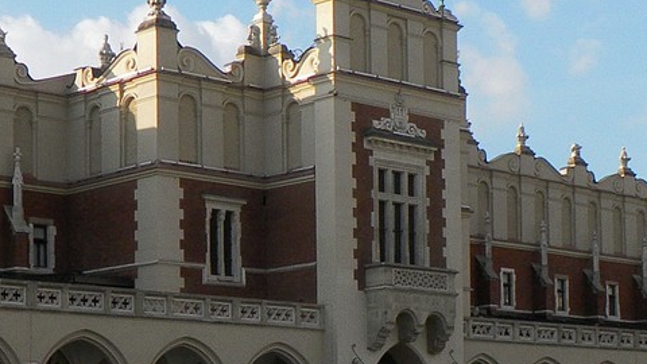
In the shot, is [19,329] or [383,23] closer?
[19,329]

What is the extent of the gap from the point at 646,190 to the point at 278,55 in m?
28.1

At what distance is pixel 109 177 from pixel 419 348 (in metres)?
11.4

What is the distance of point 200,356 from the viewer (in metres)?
51.8

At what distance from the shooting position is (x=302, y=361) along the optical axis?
54.3 meters

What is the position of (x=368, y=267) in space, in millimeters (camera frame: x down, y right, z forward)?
(2668, 1399, 55594)

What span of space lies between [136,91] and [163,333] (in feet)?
31.0

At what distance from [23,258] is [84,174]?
11.8 ft

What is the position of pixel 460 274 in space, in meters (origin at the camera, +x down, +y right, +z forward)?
(3.08, 4.54, 59.67)

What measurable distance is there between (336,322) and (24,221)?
10.6 m

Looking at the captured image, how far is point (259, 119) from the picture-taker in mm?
58456

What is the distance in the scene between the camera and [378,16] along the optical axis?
58.2 metres

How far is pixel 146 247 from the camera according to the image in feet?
181

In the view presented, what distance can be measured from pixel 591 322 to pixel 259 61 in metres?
24.0

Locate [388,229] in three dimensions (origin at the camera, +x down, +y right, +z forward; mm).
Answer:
(1525, 2068, 56844)

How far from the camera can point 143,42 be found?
56.6m

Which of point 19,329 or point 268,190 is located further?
point 268,190

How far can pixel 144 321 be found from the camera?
1967 inches

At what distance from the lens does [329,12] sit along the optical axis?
185 feet

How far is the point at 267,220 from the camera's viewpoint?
5800 centimetres
